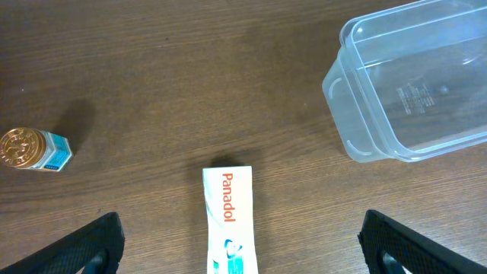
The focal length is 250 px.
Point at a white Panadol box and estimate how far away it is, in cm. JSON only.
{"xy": [228, 221], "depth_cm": 23.6}
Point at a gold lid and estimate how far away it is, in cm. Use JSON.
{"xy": [30, 148], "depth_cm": 23.1}
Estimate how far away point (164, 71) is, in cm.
30.9
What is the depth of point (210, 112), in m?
0.297
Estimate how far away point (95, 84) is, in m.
0.303
